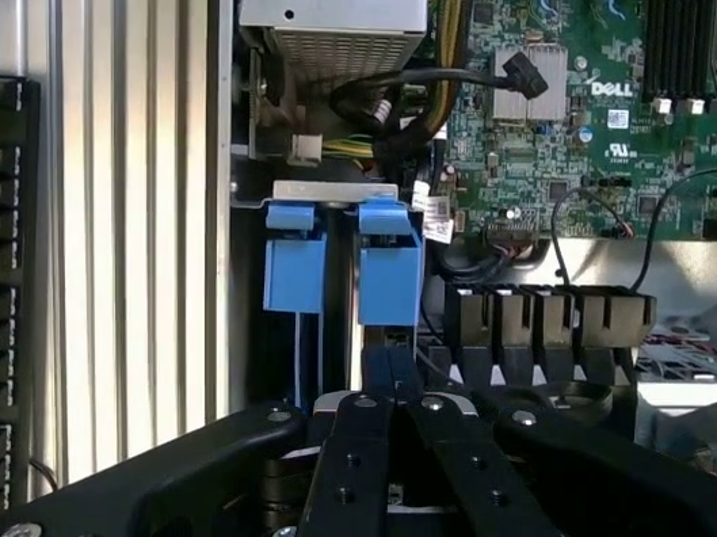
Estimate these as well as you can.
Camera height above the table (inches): 13.6
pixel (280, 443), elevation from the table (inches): 9.9
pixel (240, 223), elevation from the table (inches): 6.2
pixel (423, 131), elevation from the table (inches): 3.4
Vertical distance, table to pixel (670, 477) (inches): 10.5
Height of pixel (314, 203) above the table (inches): 6.1
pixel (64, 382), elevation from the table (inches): 0.0
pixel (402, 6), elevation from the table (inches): 6.5
